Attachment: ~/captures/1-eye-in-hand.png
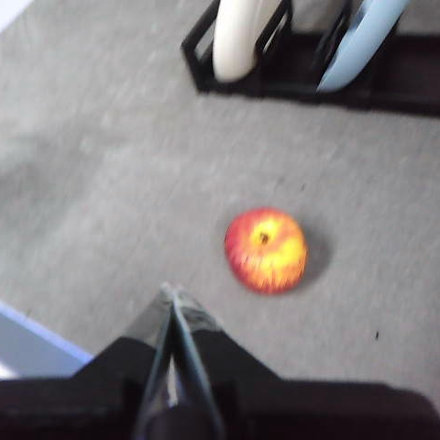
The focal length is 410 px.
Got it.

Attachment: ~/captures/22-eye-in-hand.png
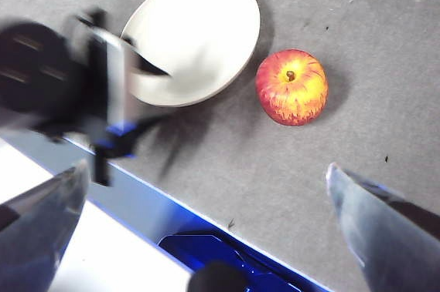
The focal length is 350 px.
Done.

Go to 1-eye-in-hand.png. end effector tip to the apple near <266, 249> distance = 21.8 centimeters.
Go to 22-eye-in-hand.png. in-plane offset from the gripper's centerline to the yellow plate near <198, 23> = Left: 1.7 centimeters; up: 0.4 centimeters.
